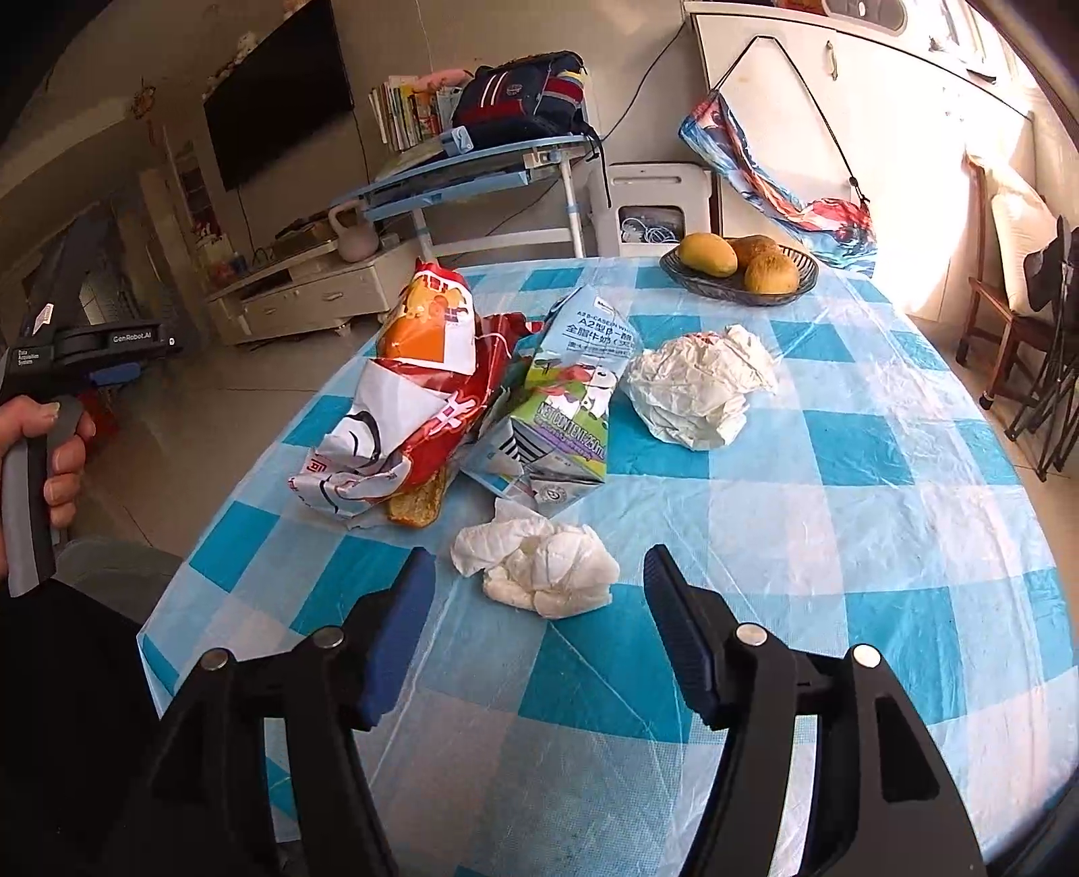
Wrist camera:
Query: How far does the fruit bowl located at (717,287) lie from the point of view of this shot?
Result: About 28.6 centimetres from the camera.
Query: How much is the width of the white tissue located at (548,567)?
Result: The white tissue located at (548,567): about 3.4 centimetres.
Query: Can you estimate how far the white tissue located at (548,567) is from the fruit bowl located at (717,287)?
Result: Approximately 26.2 centimetres.
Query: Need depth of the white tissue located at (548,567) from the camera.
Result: I'd estimate 13.9 centimetres.
